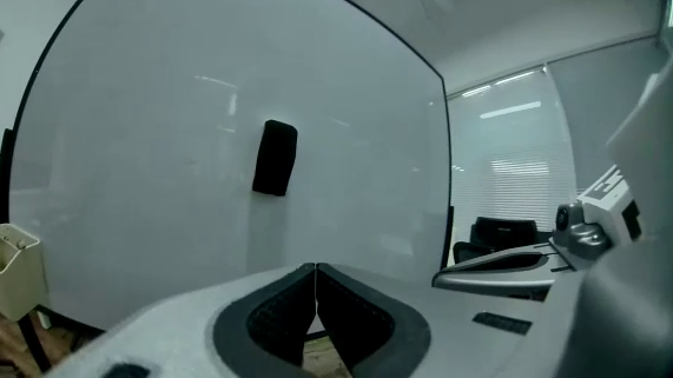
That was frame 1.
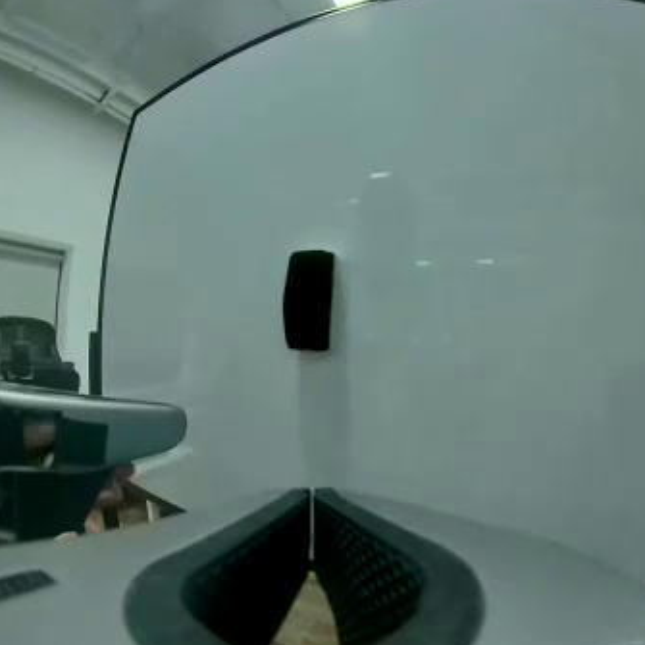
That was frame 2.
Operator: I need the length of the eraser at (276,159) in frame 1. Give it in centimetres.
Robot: The span of the eraser at (276,159) in frame 1 along its longest direction is 11.2 centimeters.
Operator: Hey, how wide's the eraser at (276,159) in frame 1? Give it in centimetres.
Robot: The real-world width of the eraser at (276,159) in frame 1 is close to 5.3 centimeters.
